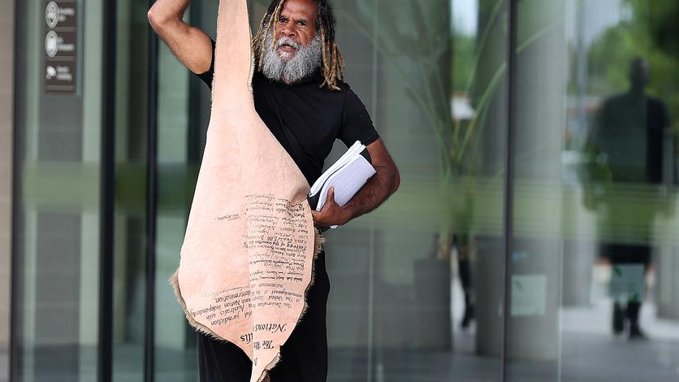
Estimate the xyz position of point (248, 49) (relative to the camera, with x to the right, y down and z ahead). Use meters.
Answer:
(-0.26, -0.40, 8.42)

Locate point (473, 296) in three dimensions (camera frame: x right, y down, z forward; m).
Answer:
(0.64, 0.50, 14.24)

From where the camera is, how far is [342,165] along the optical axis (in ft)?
26.7

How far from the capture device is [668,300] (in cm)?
1321

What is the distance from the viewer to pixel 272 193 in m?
8.23

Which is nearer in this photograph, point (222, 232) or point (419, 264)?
point (222, 232)

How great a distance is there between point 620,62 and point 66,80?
3.61 meters

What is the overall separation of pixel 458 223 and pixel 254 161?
6114mm

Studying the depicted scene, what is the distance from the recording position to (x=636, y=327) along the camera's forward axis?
1345cm

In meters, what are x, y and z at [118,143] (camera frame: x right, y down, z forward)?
(-1.17, -0.25, 15.85)

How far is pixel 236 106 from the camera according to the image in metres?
8.36

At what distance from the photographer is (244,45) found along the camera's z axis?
27.7 feet

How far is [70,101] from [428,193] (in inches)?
97.2

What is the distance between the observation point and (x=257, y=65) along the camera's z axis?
866cm

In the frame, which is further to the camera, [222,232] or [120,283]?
[120,283]

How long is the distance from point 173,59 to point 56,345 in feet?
5.52

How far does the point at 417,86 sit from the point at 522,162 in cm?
82

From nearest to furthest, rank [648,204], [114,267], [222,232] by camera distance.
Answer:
[222,232], [648,204], [114,267]

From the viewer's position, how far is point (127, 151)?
15.9 meters

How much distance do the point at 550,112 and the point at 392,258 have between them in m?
1.29

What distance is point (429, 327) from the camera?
1448cm

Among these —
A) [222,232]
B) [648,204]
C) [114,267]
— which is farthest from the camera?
[114,267]

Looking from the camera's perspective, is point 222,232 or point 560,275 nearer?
point 222,232
